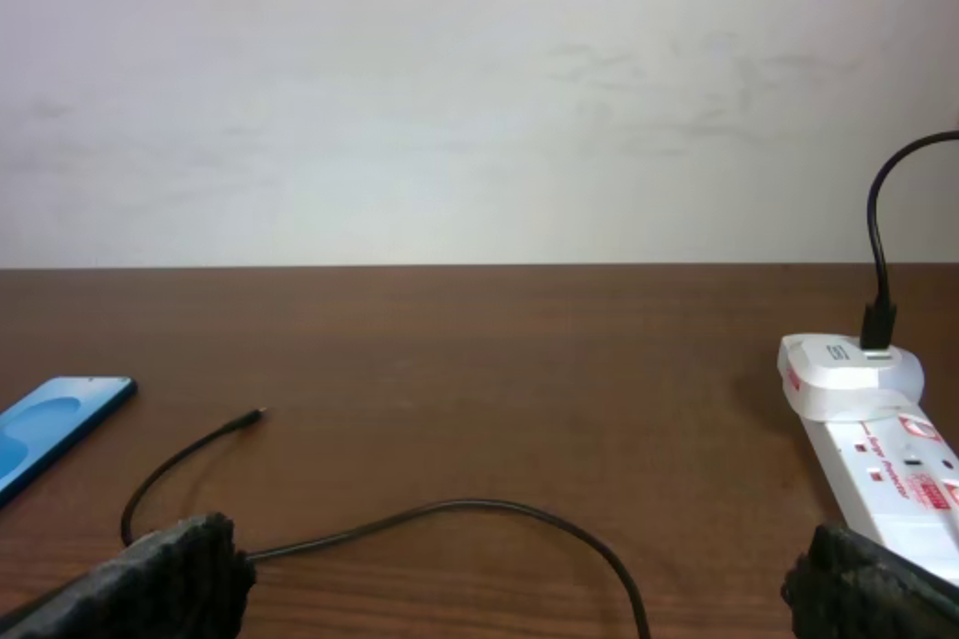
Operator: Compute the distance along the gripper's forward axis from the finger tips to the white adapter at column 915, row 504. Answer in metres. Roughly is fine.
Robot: 0.16
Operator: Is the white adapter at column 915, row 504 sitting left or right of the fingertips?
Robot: right
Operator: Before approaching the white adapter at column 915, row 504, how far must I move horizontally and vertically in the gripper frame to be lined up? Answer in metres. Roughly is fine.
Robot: right by 0.19 and down by 0.13
